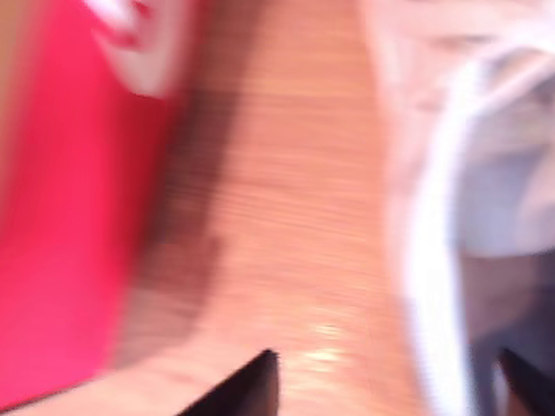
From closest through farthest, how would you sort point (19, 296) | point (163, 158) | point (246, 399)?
point (246, 399)
point (19, 296)
point (163, 158)

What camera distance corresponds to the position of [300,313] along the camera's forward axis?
0.259 meters

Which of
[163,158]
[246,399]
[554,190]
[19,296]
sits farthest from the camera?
[163,158]

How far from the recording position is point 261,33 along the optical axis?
26.9 cm

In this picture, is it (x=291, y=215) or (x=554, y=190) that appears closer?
(x=554, y=190)

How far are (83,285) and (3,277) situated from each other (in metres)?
0.028

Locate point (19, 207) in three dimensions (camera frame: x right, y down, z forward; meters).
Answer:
(-0.075, 0.000, 0.223)

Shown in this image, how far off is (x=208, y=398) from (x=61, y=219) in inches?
5.42

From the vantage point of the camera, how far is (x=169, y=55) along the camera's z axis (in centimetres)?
25.7

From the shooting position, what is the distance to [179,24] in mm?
257

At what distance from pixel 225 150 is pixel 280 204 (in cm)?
3.0

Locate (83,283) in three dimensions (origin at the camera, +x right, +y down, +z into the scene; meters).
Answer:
(-0.064, 0.025, 0.249)

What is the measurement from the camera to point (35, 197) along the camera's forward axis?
0.226 metres

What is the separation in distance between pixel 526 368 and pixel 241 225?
6.45 inches

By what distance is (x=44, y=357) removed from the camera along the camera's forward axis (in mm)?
250

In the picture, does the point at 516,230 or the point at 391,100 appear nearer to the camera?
the point at 516,230

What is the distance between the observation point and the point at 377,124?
9.85 inches

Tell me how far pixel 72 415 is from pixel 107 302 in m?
0.062

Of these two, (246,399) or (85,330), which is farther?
(85,330)

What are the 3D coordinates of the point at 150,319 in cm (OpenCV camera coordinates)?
(-4.8, 4.3, 28.3)

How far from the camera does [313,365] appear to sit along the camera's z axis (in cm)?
25.7

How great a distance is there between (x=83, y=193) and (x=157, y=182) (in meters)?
0.047

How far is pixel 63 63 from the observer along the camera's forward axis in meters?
0.220
